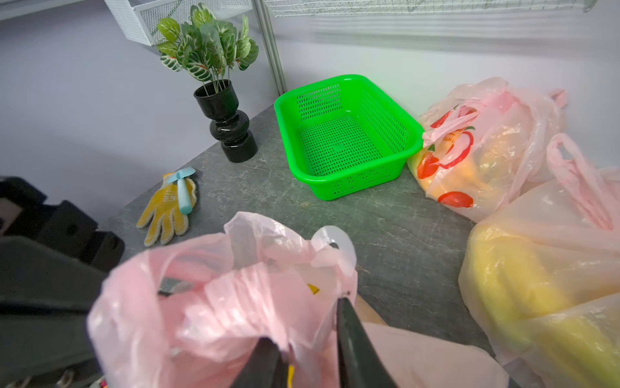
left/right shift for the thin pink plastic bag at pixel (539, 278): right 239 mm
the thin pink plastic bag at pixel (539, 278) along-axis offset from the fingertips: 104 mm
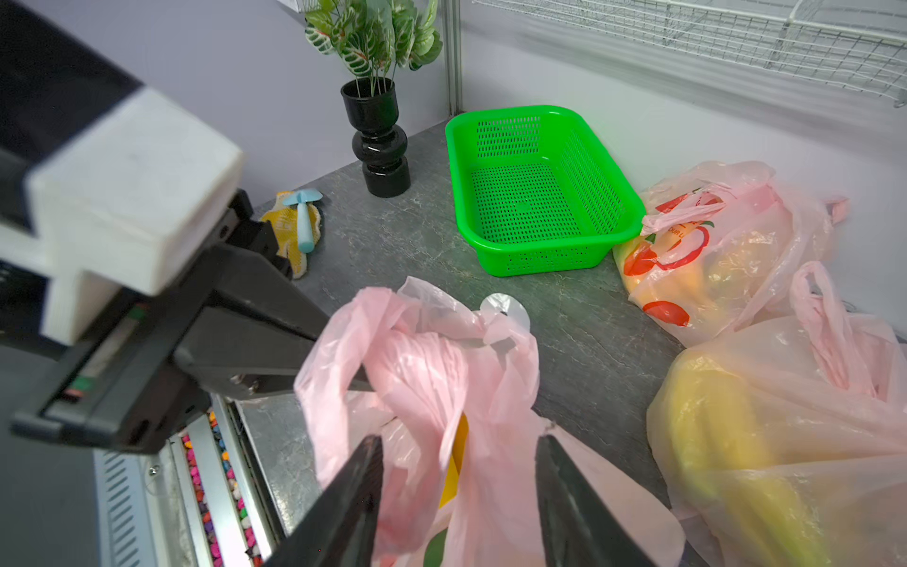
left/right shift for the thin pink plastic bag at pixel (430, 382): left 10 mm
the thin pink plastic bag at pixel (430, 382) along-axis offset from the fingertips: 22 mm
